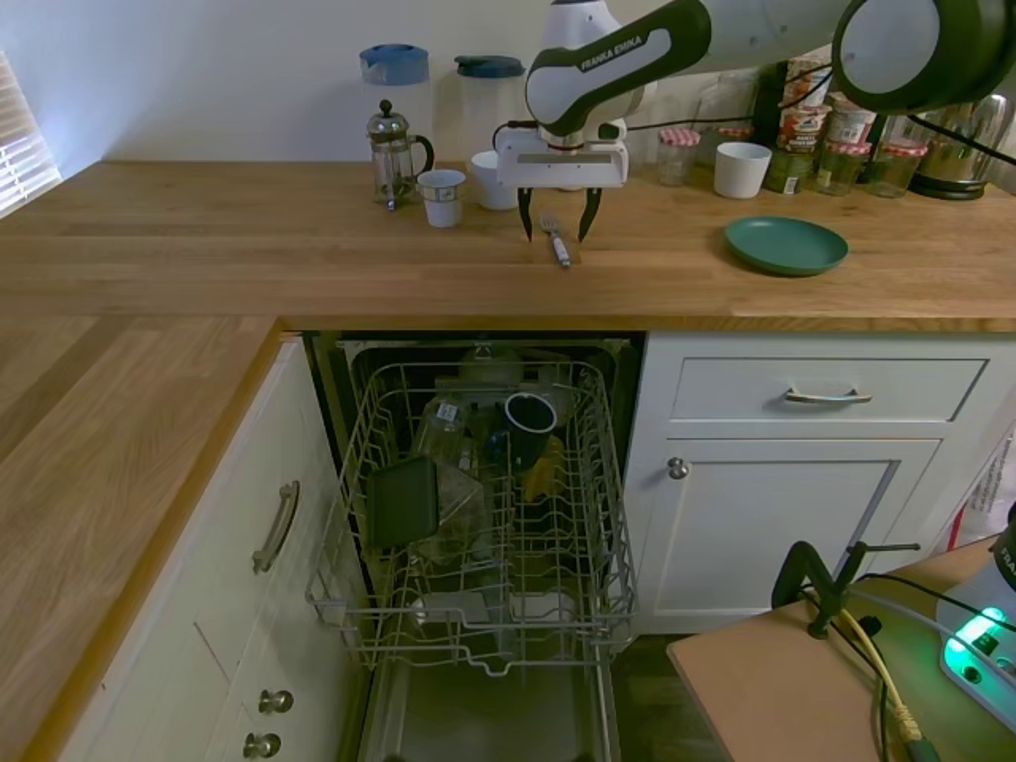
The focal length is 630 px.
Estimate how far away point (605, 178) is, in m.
0.956
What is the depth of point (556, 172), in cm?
94.7
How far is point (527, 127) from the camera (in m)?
0.913
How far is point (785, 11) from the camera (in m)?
0.560
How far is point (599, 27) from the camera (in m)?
0.782
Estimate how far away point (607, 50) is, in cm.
66.9
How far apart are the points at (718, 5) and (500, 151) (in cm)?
39.2
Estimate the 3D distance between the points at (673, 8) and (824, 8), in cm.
13.7
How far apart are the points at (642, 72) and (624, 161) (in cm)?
28.3
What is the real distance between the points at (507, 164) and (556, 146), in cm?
7.7
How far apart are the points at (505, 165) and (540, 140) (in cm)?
6.3
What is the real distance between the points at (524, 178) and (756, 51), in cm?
40.8
